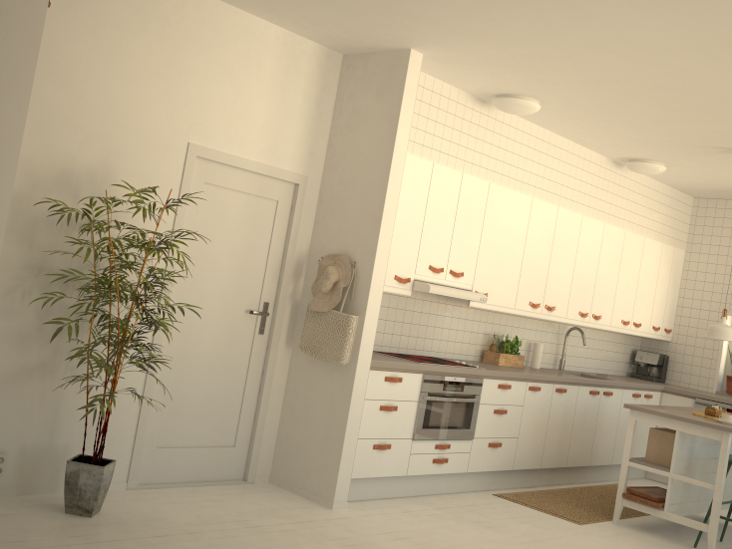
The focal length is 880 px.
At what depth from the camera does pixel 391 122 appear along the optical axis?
5536mm

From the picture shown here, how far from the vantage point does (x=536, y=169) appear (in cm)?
714

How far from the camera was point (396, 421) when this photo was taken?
588cm

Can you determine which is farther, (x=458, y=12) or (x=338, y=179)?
(x=338, y=179)

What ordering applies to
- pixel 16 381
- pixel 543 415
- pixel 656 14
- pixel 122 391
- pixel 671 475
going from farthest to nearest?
pixel 543 415
pixel 671 475
pixel 122 391
pixel 16 381
pixel 656 14

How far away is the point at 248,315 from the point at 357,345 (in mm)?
733

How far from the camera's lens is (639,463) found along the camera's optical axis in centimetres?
638

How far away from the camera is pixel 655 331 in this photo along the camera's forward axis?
29.4 ft

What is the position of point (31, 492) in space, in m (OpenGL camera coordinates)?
(-1.76, -1.15, -4.67)

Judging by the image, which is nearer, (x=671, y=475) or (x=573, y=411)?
(x=671, y=475)

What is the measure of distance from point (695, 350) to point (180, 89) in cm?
628

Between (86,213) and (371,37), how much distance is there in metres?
2.11

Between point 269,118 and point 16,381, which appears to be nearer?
point 16,381

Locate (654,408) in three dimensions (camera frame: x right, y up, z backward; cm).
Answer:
(212, -98, -653)

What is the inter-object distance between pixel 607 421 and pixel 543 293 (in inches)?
57.9

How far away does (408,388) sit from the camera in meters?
5.93

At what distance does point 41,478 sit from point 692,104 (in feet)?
14.8

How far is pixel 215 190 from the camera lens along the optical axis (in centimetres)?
535

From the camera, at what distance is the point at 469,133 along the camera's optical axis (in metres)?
6.47

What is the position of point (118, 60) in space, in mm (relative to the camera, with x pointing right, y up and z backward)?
(-1340, 1160, -4746)

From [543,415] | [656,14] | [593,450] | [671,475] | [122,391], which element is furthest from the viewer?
[593,450]

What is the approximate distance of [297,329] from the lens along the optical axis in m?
5.88

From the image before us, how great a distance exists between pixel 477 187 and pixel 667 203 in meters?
3.17
